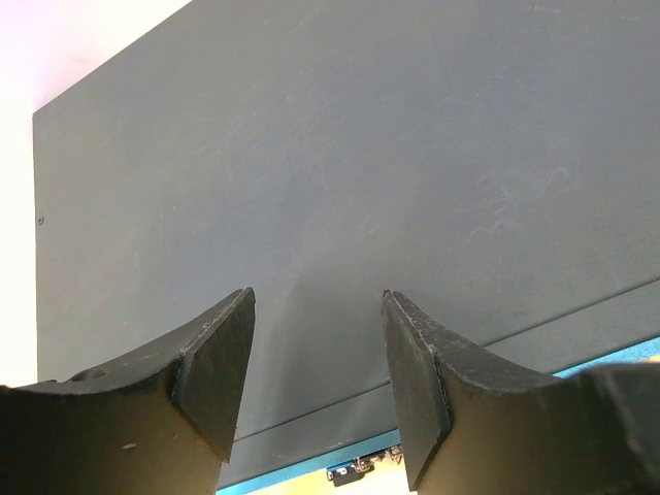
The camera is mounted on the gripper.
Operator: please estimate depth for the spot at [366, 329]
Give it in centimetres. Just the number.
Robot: 15.7
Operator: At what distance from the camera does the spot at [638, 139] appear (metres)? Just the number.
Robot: 0.142
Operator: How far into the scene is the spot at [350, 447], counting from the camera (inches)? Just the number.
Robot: 5.8
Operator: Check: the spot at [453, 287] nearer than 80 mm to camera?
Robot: no
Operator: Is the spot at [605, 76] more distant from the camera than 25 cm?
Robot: no
